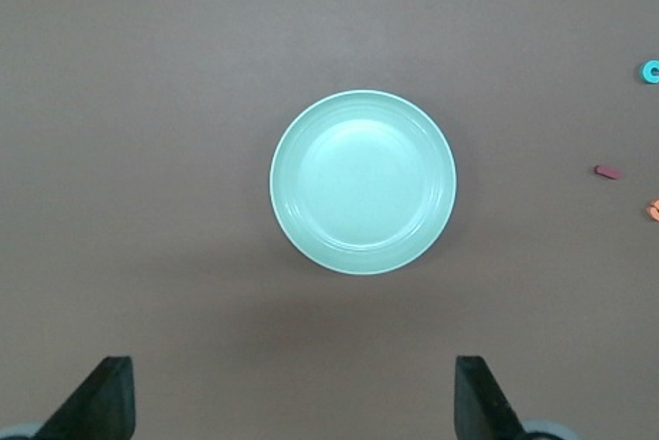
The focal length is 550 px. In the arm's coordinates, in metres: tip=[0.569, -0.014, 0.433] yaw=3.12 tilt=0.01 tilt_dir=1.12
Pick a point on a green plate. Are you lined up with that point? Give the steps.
Green plate: at (361, 173)
Spot straight below the gripper: (323, 181)
Offset right in the image ≈ 0.043 m
Offset up in the image ≈ 0.007 m
Image right, in the arm's axes = (cos(yaw), sin(yaw)) = (cos(3.12), sin(3.12)) = (-1.000, 0.022)
Image up, in the arm's axes = (-sin(yaw), cos(yaw)) = (-0.022, -1.000)
Move = offset right * image right + offset up * image up = 0.043 * (-1.000, 0.022) + 0.007 * (-0.022, -1.000) = (-0.043, -0.006) m
Target = tip + move = (0.569, -0.014) + (-0.043, -0.006) = (0.526, -0.020) m
Distance to move = sqrt((-0.043)^2 + (-0.006)^2) = 0.043 m
Lined up (within 0.02 m)? 0.043 >= 0.02, so no
